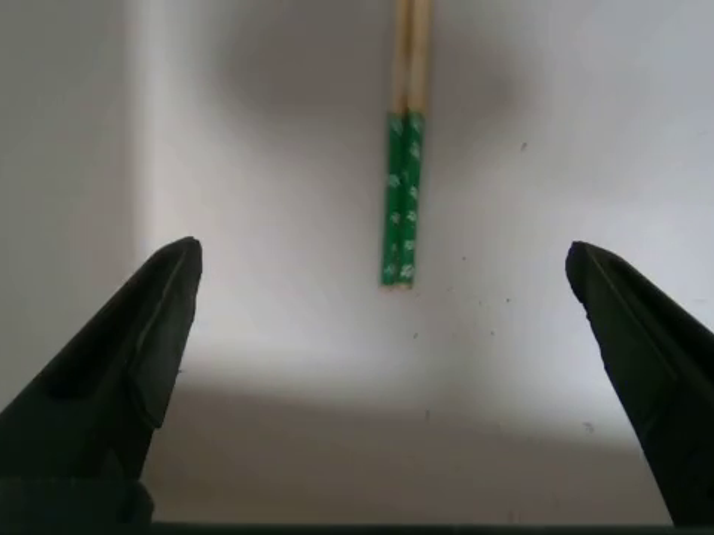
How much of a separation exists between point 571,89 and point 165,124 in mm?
175

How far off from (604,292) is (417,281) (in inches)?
4.67

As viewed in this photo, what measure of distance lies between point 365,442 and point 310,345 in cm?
5.7

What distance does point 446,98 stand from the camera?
0.676 ft

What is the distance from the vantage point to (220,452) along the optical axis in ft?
0.831

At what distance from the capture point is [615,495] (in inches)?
9.15

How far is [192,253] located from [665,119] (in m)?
0.192

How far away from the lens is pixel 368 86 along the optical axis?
0.209 metres

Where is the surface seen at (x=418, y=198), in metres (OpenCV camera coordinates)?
(0.027, -0.031, 0.216)

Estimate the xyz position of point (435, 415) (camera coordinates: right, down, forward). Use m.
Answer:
(0.038, 0.072, 0.235)

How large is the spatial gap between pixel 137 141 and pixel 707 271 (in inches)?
9.89

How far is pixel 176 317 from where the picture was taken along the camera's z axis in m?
0.104

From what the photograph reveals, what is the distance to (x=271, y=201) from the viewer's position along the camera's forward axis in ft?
0.730

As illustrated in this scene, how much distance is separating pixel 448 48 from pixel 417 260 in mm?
91

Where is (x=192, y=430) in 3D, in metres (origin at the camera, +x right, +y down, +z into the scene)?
(-0.086, 0.085, 0.251)

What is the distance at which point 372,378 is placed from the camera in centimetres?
23.5

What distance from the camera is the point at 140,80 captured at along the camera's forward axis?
8.08 inches

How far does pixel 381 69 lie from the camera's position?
20.7cm
